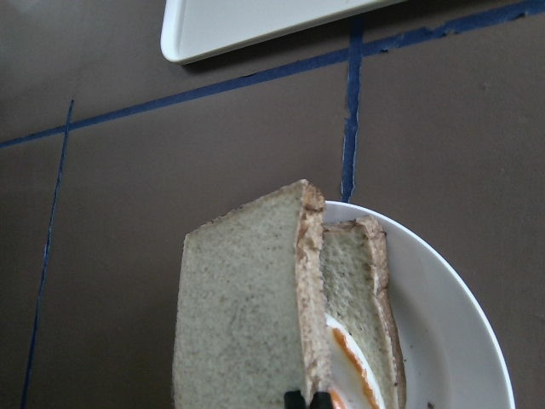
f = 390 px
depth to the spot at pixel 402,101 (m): 0.249
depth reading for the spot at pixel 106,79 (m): 0.467
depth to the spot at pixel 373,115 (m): 0.259
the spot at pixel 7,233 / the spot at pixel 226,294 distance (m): 0.522
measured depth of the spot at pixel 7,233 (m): 0.554
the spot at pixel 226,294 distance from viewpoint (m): 0.172
